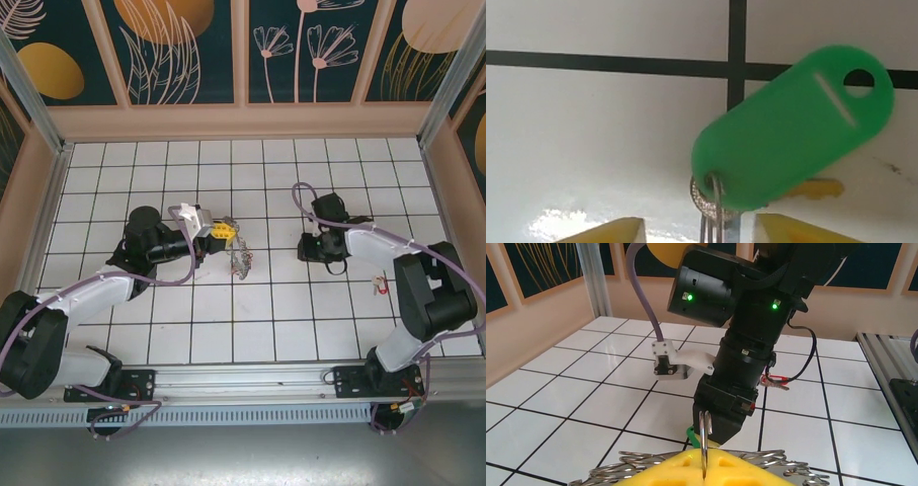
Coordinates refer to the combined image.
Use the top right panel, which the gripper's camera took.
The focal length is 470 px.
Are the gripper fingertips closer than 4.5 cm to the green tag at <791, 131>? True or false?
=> true
